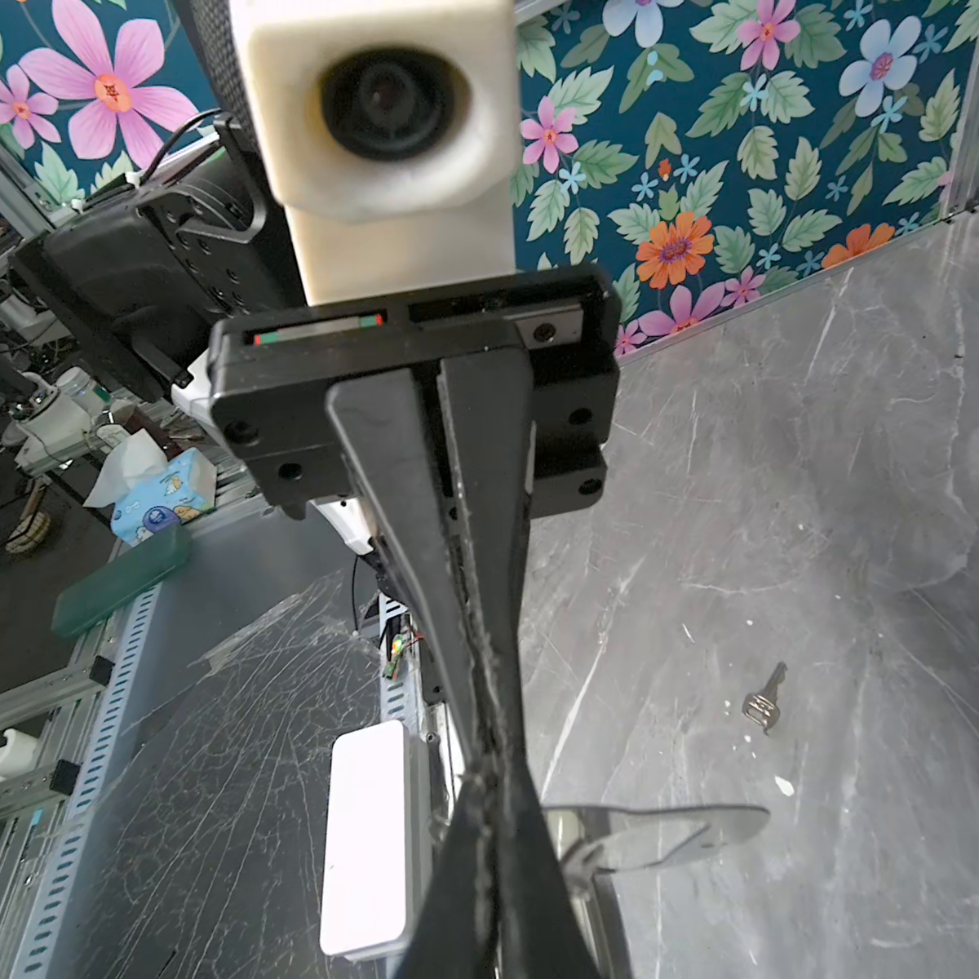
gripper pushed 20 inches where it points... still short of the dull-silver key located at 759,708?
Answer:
No.
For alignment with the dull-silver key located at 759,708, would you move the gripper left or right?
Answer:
Right.
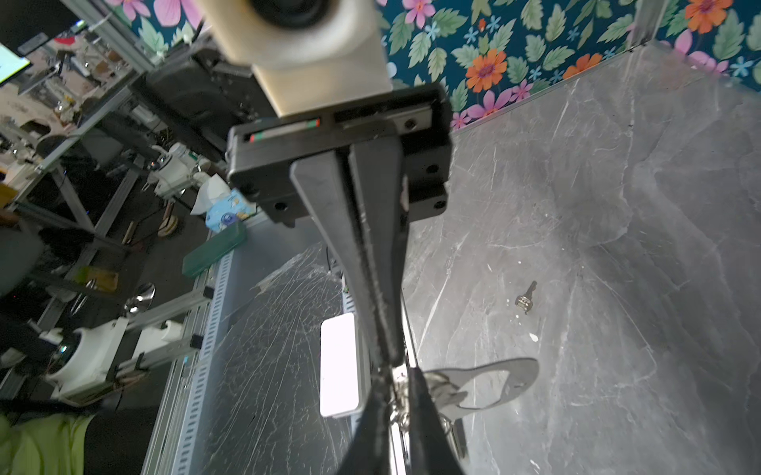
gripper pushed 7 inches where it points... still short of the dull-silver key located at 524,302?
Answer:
Yes.
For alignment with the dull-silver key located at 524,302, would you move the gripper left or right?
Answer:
Right.
